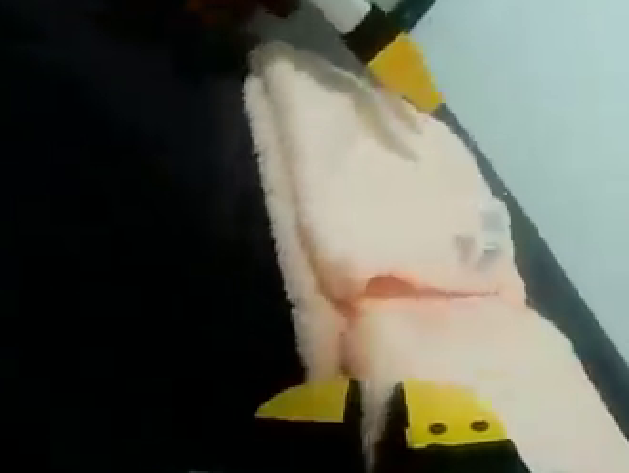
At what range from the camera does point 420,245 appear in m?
0.173

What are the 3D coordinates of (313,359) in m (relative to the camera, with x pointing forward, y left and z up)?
(0.126, 0.001, -0.040)

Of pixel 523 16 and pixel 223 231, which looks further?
pixel 523 16

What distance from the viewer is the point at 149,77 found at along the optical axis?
17.1cm

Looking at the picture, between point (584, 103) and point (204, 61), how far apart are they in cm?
55.0

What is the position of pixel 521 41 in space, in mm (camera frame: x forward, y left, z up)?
(588, -360, 347)

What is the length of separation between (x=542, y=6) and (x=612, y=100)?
0.248 metres

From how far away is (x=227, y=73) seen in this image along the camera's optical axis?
0.224m

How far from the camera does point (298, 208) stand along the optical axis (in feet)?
0.517

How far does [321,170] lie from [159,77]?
0.309 ft

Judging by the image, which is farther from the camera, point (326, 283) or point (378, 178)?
point (378, 178)

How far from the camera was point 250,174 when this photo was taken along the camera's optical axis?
0.175m

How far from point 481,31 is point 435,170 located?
0.611 meters

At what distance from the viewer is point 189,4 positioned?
21.4cm

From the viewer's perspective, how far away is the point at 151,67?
17.7 centimetres

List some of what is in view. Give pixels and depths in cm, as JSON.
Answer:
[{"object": "towel", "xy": [385, 195], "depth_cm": 18.6}]

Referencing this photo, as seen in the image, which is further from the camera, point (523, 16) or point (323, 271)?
point (523, 16)

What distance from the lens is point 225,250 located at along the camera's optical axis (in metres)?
0.138
